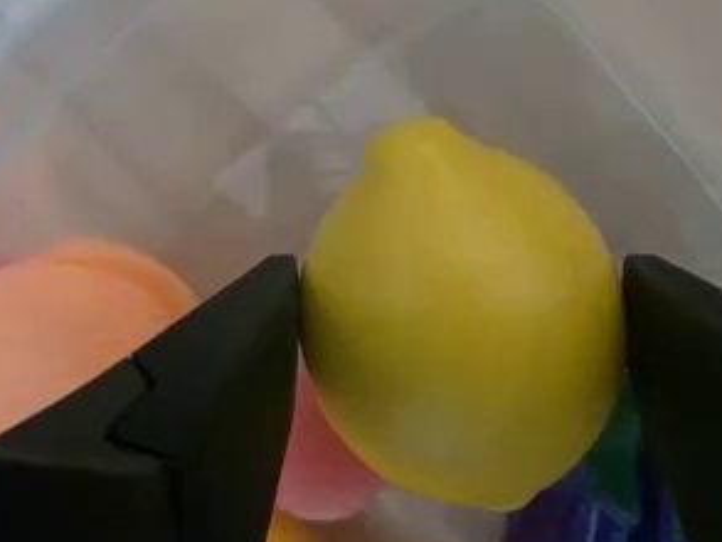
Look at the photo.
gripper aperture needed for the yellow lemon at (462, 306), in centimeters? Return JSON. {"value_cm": 4.3}
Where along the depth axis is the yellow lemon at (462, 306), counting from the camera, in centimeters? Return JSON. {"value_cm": 9.1}
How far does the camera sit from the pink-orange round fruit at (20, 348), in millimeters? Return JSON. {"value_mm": 108}
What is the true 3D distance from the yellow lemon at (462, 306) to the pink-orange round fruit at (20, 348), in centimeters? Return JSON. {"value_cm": 6.2}
